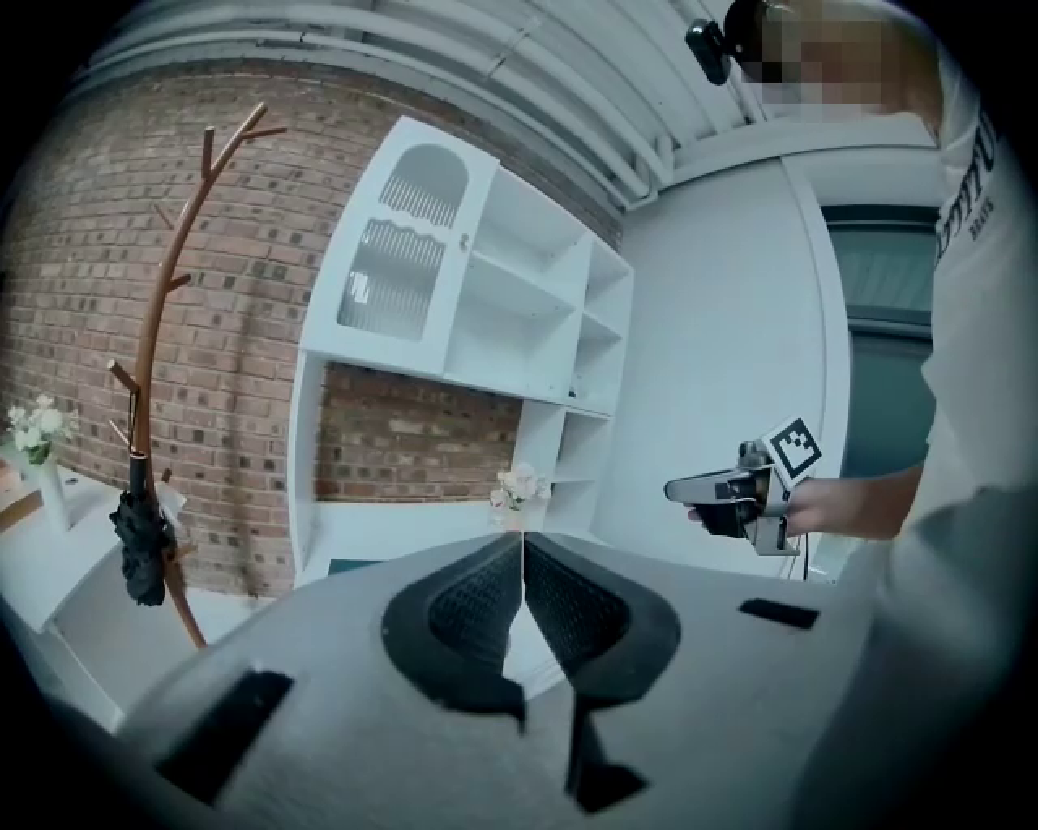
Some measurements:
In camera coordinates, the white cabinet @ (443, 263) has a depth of 49cm.
